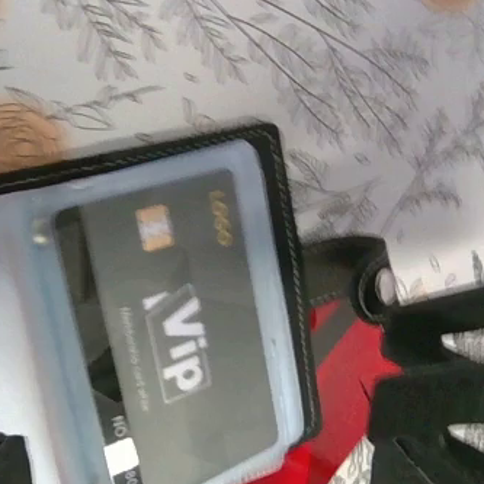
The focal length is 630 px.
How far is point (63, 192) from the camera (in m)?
0.152
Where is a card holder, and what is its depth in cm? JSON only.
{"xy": [58, 305], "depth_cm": 15.2}
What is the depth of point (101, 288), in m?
0.158
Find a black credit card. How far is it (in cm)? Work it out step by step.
Pixel: (151, 243)
Edge pixels: (140, 190), (206, 479)
Apparent size = √((206 - 140)² + (479 - 190)²) = 296 px
Physical size ≈ 8.4 cm
Depth = focal length × physical size / apparent size = 630 × 8.4 / 296 = 17.9 cm
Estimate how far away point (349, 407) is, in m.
0.221
